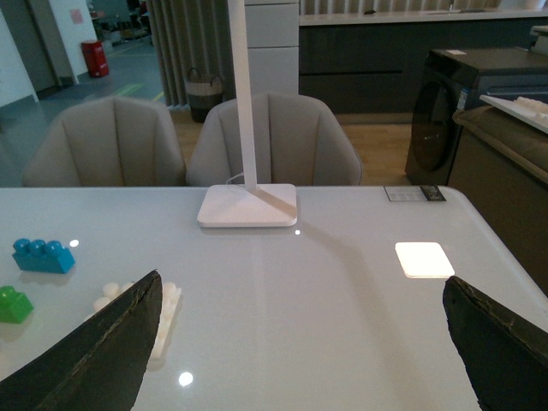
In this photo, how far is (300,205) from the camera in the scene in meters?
0.822

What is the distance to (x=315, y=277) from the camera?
2.026 feet

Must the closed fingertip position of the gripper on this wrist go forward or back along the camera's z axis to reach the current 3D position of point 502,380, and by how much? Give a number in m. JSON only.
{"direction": "back", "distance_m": 0.023}

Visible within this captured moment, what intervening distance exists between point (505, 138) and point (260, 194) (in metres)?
1.093

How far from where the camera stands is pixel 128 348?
0.080 metres

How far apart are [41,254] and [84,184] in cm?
50.7

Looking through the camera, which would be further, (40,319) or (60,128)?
(60,128)

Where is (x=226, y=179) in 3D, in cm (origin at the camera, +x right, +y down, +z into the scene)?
(-14.6, -9.3, 104.7)

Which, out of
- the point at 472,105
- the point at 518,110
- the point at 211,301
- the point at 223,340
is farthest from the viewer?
the point at 472,105

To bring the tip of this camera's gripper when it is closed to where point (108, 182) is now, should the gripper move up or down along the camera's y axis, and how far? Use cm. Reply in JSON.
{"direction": "up", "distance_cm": 10.7}

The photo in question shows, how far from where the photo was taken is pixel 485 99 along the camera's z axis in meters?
1.604

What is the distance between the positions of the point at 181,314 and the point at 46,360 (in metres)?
0.510

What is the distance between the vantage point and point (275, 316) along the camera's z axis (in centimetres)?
54.3

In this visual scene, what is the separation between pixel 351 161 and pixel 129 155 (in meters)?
0.671

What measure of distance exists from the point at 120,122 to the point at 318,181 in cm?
63.8

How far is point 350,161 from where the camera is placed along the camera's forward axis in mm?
996

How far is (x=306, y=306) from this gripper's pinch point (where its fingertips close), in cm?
48.2

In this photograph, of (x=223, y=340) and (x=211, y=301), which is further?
(x=211, y=301)

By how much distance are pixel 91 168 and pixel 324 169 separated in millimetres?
719

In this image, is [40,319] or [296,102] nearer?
[40,319]

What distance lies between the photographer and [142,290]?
0.088 m

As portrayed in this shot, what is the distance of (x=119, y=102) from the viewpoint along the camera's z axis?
1031mm

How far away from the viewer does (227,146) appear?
3.488 feet

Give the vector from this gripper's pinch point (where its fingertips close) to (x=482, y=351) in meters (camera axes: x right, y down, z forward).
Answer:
(0.044, 0.013, -0.017)

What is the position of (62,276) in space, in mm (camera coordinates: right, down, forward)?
(-389, 123, 623)

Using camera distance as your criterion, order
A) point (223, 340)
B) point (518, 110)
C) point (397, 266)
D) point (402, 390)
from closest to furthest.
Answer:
1. point (402, 390)
2. point (223, 340)
3. point (397, 266)
4. point (518, 110)

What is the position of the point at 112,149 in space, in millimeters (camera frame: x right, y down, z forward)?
(-497, -186, 1045)
